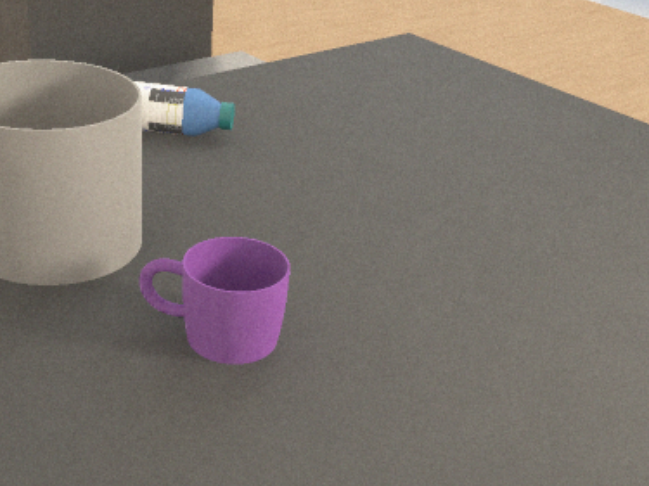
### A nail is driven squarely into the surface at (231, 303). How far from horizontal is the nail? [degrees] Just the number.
1

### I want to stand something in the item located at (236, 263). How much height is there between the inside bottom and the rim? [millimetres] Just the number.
66

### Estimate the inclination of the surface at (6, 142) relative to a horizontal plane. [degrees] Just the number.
90

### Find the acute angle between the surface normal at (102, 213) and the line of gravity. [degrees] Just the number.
89

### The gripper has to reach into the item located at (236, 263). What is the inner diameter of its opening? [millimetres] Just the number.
77

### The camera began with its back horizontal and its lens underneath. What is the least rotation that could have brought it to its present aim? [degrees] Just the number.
61

